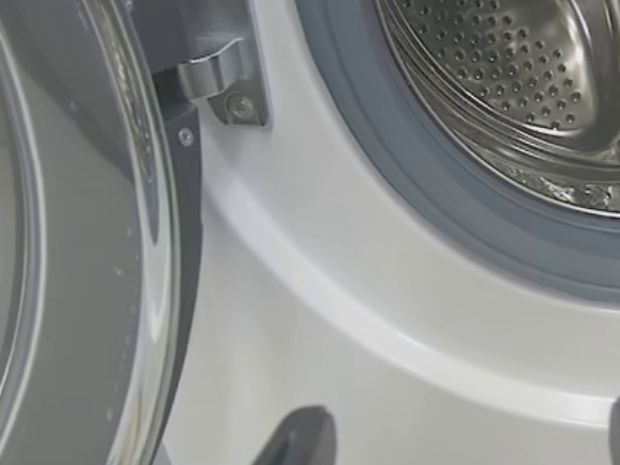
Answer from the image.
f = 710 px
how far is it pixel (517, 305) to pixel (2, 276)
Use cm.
24.0 cm
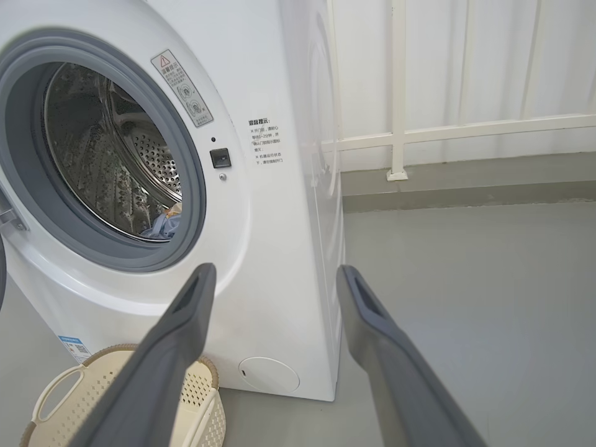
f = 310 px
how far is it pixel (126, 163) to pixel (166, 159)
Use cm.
9.3 cm
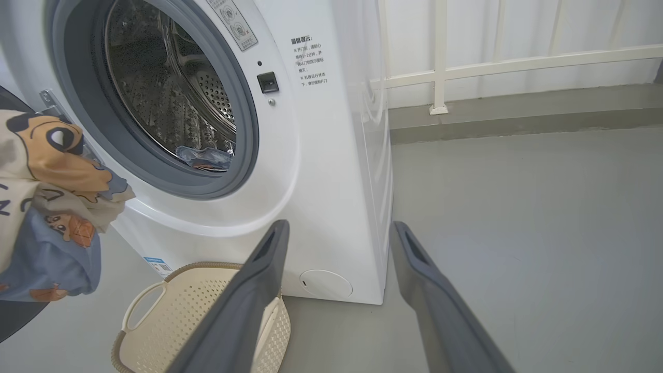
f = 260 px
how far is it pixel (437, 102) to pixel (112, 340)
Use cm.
127.5 cm
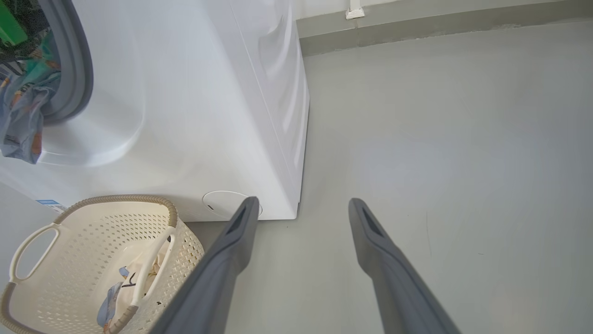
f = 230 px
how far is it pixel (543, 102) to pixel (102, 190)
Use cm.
95.7 cm
